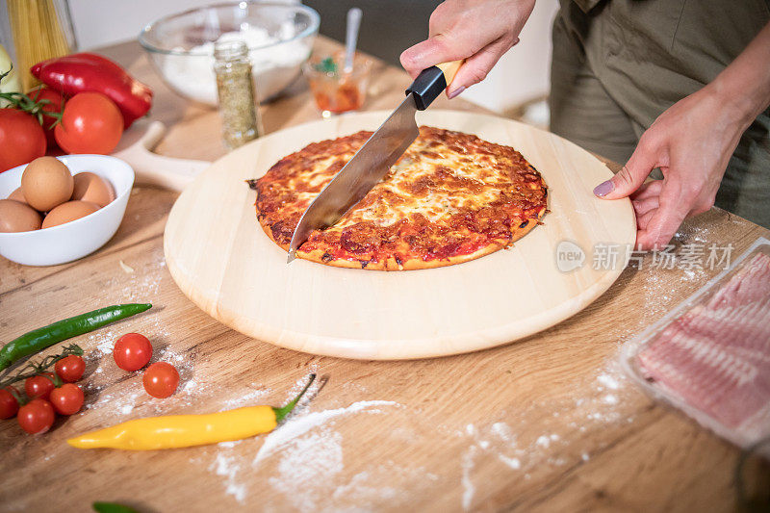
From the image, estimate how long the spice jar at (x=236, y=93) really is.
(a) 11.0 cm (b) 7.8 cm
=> a
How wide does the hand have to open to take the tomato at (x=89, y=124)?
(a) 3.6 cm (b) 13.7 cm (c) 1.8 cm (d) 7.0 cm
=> d
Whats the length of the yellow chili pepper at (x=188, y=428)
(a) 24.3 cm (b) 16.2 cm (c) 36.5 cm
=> b
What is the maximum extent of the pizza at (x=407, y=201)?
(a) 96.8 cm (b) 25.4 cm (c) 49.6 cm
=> b
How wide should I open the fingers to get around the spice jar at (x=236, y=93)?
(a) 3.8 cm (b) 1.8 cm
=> a
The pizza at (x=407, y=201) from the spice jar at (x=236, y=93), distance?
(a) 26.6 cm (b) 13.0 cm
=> a
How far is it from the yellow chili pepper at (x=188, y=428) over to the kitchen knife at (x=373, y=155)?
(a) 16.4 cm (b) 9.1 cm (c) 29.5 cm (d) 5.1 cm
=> c
